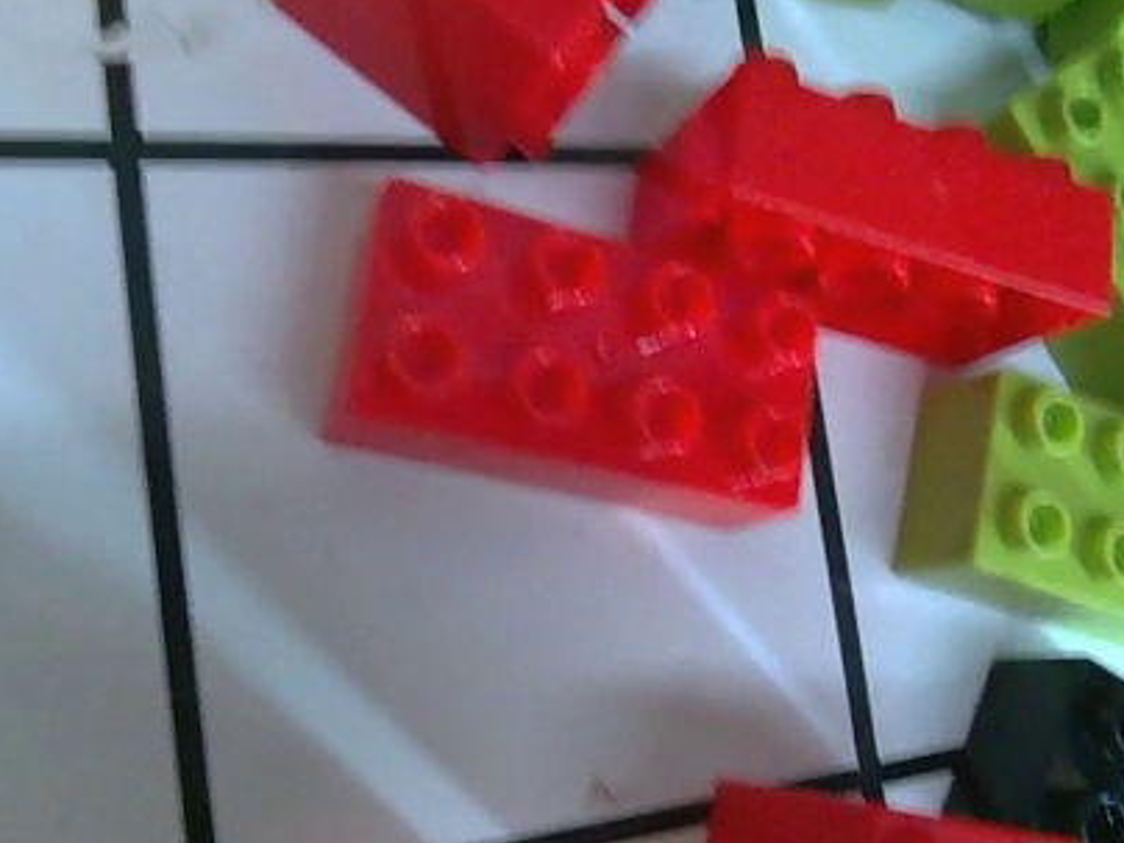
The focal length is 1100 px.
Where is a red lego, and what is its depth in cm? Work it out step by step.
Pixel: (933, 246)
Edge pixels: (665, 143), (1109, 304)
Apparent size = sqrt((1109 - 665)^2 + (304 - 143)^2) = 472 px
True size ≈ 6.9 cm
Distance = focal length * true size / apparent size = 1100 * 6.9 / 472 = 16.1 cm
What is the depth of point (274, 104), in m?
0.153
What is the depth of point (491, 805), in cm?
15.1
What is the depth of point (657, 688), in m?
0.161
